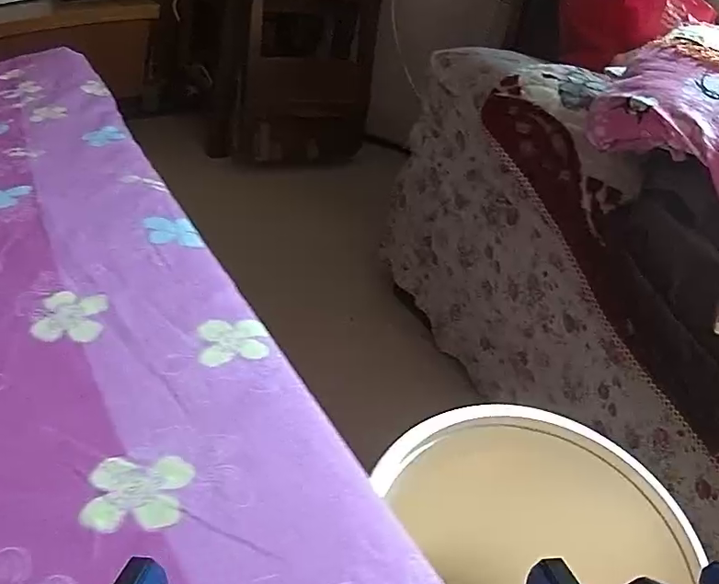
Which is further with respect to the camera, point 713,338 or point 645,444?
point 645,444

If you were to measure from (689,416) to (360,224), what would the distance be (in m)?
0.887

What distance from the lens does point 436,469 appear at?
1.227 feet

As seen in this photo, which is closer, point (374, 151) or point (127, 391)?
point (127, 391)

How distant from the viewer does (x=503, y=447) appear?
0.392 meters

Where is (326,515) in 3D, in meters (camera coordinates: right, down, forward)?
(-0.012, 0.082, 0.195)

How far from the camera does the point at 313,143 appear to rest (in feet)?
4.799

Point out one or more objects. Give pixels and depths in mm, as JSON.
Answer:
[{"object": "purple flowered cloth", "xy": [51, 376], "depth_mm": 216}]

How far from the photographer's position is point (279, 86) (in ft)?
4.317

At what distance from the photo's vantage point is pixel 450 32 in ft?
4.878

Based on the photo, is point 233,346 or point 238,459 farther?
point 233,346

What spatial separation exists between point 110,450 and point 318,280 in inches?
35.10

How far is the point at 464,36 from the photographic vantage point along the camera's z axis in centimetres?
149.2

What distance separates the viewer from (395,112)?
161.1 centimetres

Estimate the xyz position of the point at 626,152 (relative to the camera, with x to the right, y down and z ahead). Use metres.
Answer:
(0.301, -0.173, 0.586)

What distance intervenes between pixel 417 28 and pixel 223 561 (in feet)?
5.160

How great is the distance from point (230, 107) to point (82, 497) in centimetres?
132.1

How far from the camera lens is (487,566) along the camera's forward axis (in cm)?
46.2
